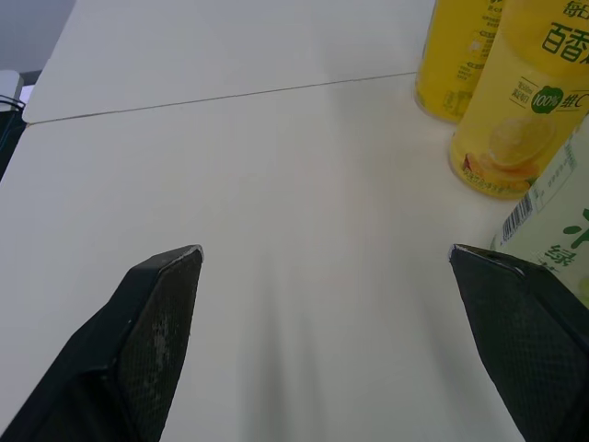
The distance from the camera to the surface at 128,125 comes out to 282 mm.
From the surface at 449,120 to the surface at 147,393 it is 253 mm.
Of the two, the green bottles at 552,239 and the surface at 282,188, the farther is the surface at 282,188.
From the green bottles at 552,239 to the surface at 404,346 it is 81 mm.
